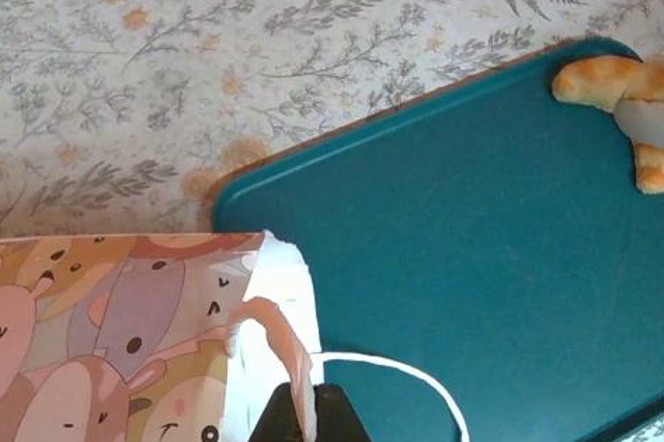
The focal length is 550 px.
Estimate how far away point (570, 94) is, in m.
0.429
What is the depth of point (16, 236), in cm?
39.2
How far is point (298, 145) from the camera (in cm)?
42.5
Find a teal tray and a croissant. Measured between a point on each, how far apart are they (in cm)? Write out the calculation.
Teal tray: at (479, 236), depth ≈ 40.0 cm
Croissant: at (600, 82), depth ≈ 41.7 cm
Offset across the image ≈ 15.4 cm
Depth offset = 41.7 − 40.0 = 1.7 cm
Total distance = √(offset across the image² + depth offset²) = √(15.4² + 1.7²) = 15.5 cm
